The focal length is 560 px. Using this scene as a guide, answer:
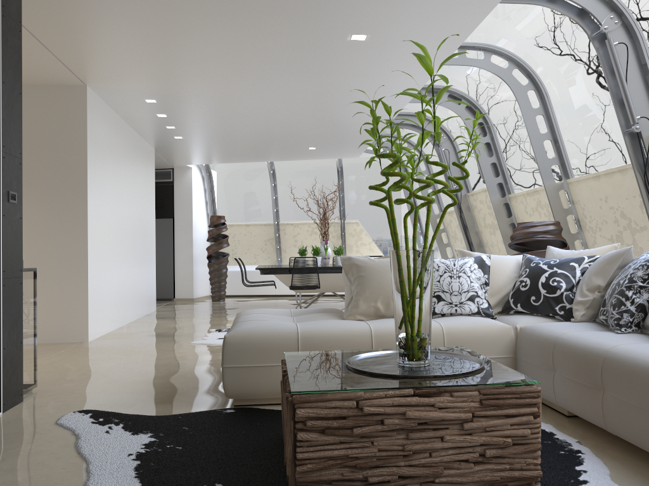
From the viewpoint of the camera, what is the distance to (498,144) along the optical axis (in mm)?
7817

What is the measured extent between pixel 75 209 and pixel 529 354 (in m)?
5.09

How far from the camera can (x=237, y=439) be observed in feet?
9.19

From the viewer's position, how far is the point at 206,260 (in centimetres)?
1300

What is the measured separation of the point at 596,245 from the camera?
613 cm

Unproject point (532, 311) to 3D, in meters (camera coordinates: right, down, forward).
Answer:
(1.40, 0.46, 3.80)

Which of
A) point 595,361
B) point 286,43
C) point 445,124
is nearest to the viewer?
point 595,361

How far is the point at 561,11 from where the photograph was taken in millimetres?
4772

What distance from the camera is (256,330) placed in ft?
11.4

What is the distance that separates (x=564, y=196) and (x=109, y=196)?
5.57 metres

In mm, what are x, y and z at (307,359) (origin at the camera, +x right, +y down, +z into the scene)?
(-84, 561, 2711)

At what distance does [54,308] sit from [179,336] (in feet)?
4.59

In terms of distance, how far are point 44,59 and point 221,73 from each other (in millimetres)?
1721

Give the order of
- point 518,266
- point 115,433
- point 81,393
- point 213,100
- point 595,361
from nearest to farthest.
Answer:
1. point 595,361
2. point 115,433
3. point 81,393
4. point 518,266
5. point 213,100

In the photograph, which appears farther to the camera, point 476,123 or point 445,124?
point 445,124

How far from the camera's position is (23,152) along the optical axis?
628 cm

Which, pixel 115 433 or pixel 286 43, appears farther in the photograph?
pixel 286 43

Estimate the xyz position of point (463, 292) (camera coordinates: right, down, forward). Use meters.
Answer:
(0.96, 0.34, 3.88)

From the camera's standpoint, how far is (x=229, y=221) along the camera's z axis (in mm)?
13354

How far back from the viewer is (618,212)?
5595 millimetres

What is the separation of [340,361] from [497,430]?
79cm

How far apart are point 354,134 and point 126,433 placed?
7001mm

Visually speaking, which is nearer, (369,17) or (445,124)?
(369,17)
